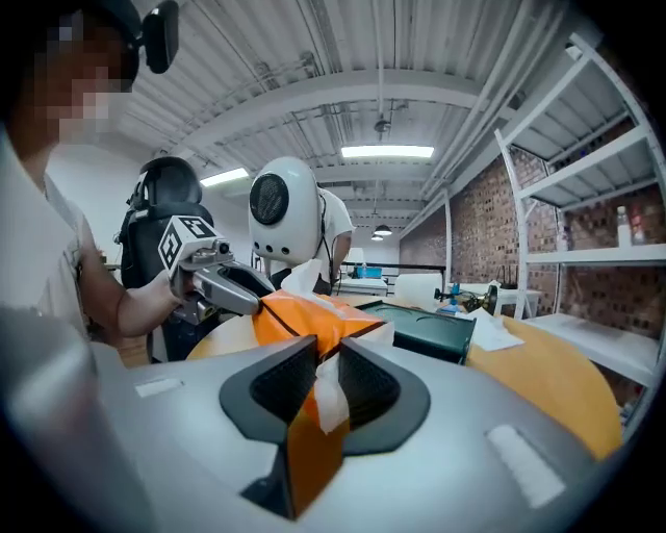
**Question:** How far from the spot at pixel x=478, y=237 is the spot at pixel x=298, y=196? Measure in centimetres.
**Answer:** ~249.0 cm

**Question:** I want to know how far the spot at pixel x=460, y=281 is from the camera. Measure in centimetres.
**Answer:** Around 219.9 cm.

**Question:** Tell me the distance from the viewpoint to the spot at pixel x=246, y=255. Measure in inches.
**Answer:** Approximately 166.8 in.

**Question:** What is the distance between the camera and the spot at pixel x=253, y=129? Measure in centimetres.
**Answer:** Depth: 176.6 cm.

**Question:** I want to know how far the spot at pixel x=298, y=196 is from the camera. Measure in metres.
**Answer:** About 0.534 m.

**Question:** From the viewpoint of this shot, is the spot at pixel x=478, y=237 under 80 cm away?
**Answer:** No

